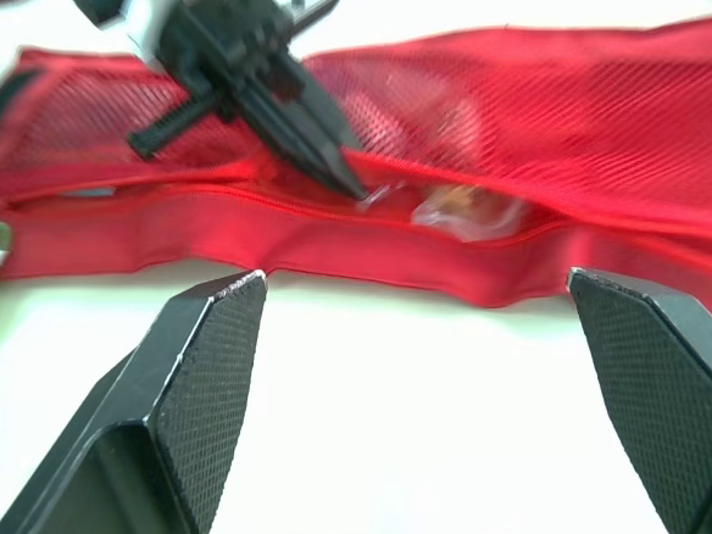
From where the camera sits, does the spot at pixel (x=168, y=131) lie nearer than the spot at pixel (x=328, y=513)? No.
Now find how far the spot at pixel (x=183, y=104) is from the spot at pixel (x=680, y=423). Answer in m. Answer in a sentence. Taking depth into account, the spot at pixel (x=680, y=423) and the spot at pixel (x=183, y=104) are 0.221 m apart.
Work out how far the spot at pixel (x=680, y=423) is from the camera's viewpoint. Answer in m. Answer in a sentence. From the look of it, the spot at pixel (x=680, y=423) is 0.066 m from the camera.
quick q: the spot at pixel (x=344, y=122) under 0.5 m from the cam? Yes.
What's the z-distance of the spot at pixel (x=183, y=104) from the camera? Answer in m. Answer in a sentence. From where the picture was taken, the spot at pixel (x=183, y=104) is about 0.221 m away.
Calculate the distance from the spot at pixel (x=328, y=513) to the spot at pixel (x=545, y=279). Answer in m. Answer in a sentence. The actual distance between the spot at pixel (x=328, y=513) and the spot at pixel (x=545, y=279) is close to 0.123 m.
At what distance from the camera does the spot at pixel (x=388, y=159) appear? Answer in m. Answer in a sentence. The spot at pixel (x=388, y=159) lies at roughly 0.213 m from the camera.
